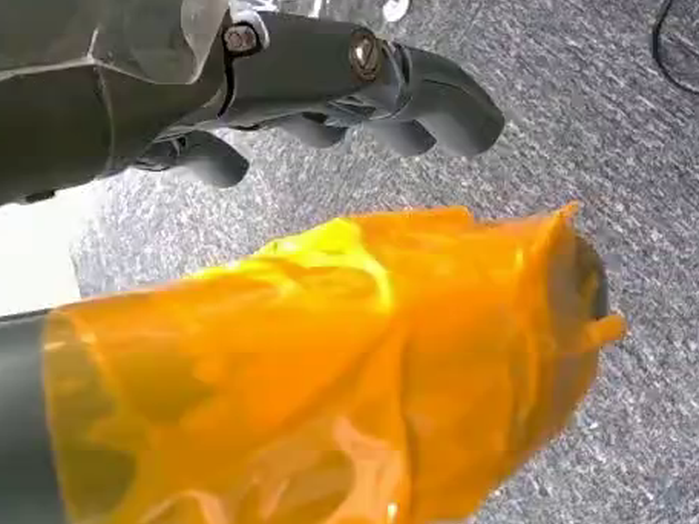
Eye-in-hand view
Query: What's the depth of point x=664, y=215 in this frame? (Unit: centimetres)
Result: Approximately 58.5 cm.
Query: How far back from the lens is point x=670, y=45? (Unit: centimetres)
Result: The camera is 58.8 cm from point x=670, y=45.
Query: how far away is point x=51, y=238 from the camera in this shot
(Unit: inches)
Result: It's 69.8 in away.
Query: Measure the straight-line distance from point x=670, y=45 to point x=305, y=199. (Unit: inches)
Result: The distance is about 20.9 in.
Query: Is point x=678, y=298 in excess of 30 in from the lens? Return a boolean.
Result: false
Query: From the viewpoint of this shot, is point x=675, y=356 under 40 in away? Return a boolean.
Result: true
